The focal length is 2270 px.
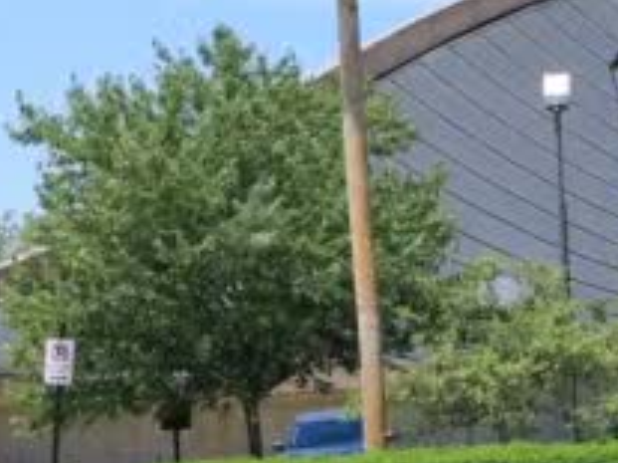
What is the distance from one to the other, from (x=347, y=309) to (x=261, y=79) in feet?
15.4

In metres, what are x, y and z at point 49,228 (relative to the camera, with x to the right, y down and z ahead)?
(-3.82, -0.04, 33.63)

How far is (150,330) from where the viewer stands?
32148mm

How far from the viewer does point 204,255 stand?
31.6 metres

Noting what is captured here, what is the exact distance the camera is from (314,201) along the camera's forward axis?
33831 mm

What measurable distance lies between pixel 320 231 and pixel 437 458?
34.2 ft

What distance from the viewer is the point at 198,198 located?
31968 millimetres

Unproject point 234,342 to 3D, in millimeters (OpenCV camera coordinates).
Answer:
(-1059, 1571, 32339)

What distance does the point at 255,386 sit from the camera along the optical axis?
33.1 m

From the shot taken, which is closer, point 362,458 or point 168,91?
point 362,458

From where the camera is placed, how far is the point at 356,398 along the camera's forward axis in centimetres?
3052

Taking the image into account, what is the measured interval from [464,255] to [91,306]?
1346 centimetres

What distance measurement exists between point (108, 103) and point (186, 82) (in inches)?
49.8

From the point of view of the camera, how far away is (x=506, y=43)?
5807 centimetres

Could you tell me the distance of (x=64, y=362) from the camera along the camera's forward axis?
22018 mm

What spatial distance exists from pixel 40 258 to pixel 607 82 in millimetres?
22853

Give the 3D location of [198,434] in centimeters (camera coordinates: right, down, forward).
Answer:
(-217, 399, 4473)

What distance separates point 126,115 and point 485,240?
13107mm

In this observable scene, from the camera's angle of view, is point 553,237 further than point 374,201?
Yes

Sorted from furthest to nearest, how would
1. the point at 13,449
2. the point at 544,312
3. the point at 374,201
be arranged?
the point at 13,449 → the point at 374,201 → the point at 544,312

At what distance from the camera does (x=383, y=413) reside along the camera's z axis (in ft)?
82.0

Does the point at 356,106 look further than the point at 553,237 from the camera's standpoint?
No

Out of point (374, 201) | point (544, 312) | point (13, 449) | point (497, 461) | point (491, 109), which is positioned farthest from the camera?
point (491, 109)
